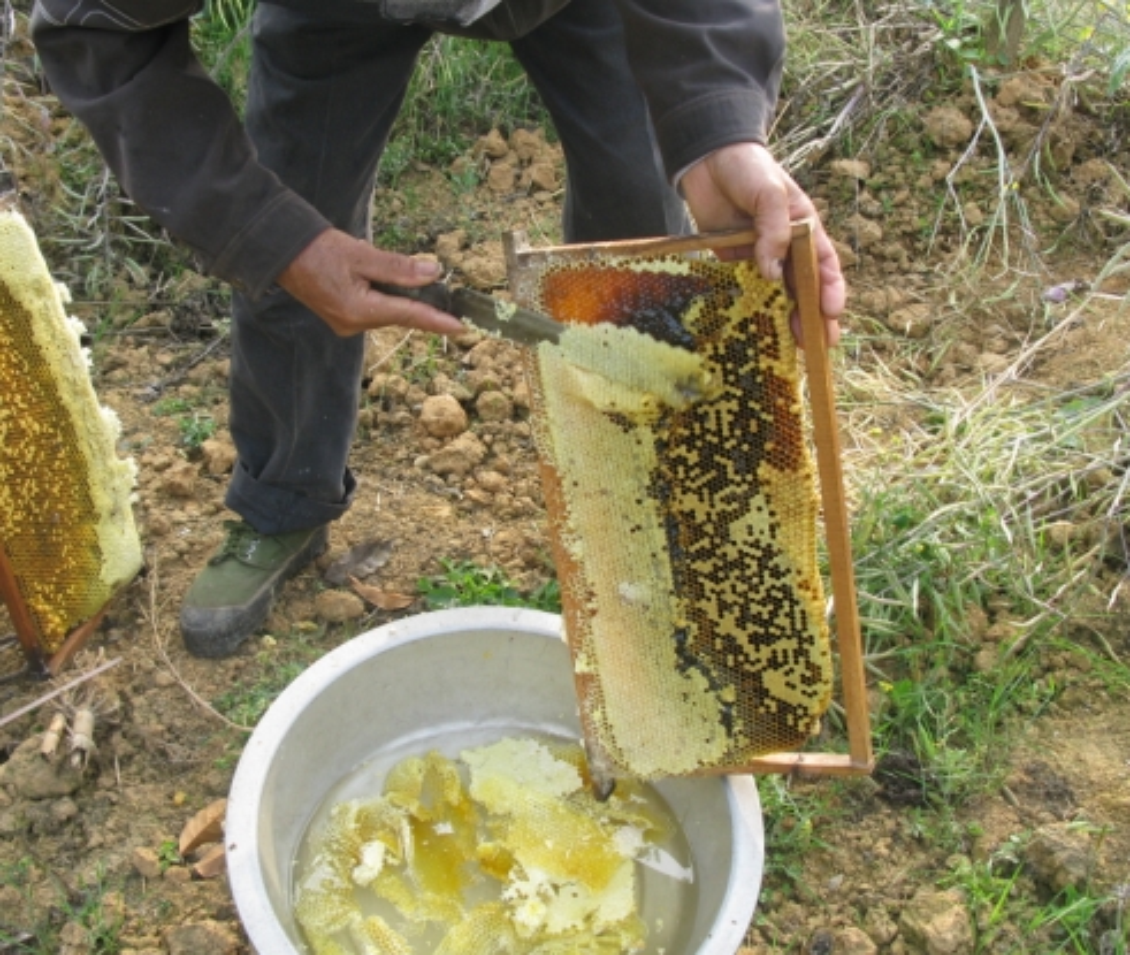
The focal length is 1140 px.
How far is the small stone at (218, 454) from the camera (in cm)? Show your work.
Opposite edges: (217, 438), (217, 476)
Real size: about 10.4 cm
Size in the image = 476 - 438 = 38 px
Depth = focal length * real size / size in the image = 1140 * 10.4 / 38 = 312.0 cm
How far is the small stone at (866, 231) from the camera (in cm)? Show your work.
Opposite edges: (846, 230), (882, 230)
Real size: about 11.6 cm
Size in the image = 882 - 846 = 36 px
Depth = focal length * real size / size in the image = 1140 * 11.6 / 36 = 367.3 cm
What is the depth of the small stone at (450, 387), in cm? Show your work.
Opposite edges: (432, 382), (473, 394)
Real size: about 12.3 cm
Size in the image = sqrt((473 - 432)^2 + (394 - 382)^2) = 43 px
Depth = focal length * real size / size in the image = 1140 * 12.3 / 43 = 326.1 cm
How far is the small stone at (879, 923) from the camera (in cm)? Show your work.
Opposite edges: (868, 908), (891, 942)
Real size: about 7.5 cm
Size in the image = sqrt((891 - 868)^2 + (942 - 908)^2) = 41 px
Depth = focal length * real size / size in the image = 1140 * 7.5 / 41 = 208.5 cm
